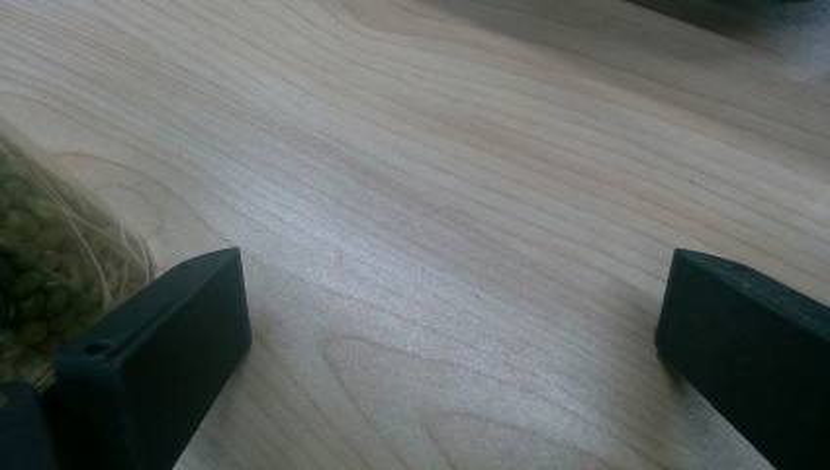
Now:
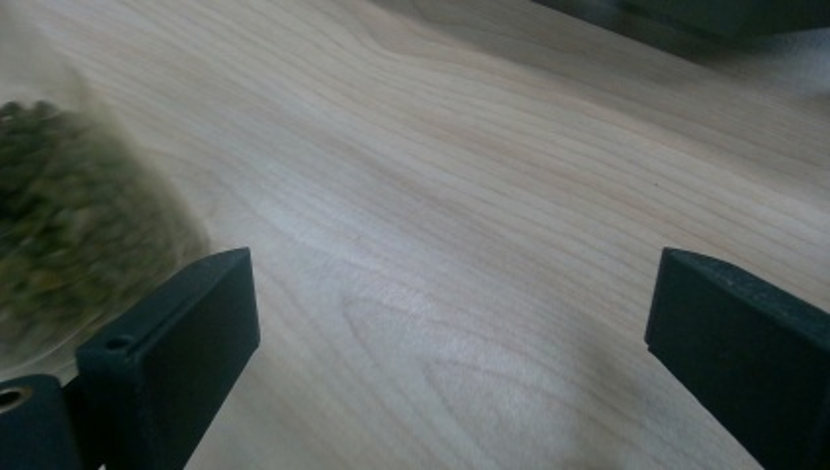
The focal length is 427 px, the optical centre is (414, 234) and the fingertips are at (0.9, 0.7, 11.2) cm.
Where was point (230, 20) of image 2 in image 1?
out of view
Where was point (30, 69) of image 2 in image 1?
out of view
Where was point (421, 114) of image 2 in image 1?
[411, 103]
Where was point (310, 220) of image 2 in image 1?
[279, 236]
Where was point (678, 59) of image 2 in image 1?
[705, 32]
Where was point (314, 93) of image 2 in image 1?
[282, 80]
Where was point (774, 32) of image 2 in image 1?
out of view
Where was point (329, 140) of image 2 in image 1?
[301, 136]
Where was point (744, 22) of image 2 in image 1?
out of view
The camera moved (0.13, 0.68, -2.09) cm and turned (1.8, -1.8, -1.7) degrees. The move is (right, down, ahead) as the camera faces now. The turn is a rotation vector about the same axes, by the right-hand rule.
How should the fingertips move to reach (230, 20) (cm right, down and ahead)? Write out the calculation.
In image 1: out of view, so can't triangulate
Depth ≈ 16.6 cm
Right of the camera = (x - centre x) * depth / focal length = (230 - 414) * 16.6 / 427 = -7.2 cm
Down from the camera = (y - centre y) * depth / focal length = (20 - 234) * 16.6 / 427 = -8.3 cm
Offset = (right, down, depth) - fingertips = (-7.2, -8.3, 16.6) - (0.9, 0.7, 11.2) = (-8.1, -9.0, 5.4) cm
If I closed now, would that point be between the fingertips? no
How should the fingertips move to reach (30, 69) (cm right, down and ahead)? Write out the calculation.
In image 1: out of view, so can't triangulate
Depth ≈ 15.5 cm
Right of the camera = (x - centre x) * depth / focal length = (30 - 414) * 15.5 / 427 = -13.9 cm
Down from the camera = (y - centre y) * depth / focal length = (69 - 234) * 15.5 / 427 = -6.0 cm
Offset = (right, down, depth) - fingertips = (-13.9, -6.0, 15.5) - (0.9, 0.7, 11.2) = (-14.8, -6.7, 4.3) cm
If I closed now, would that point be between the fingertips? no
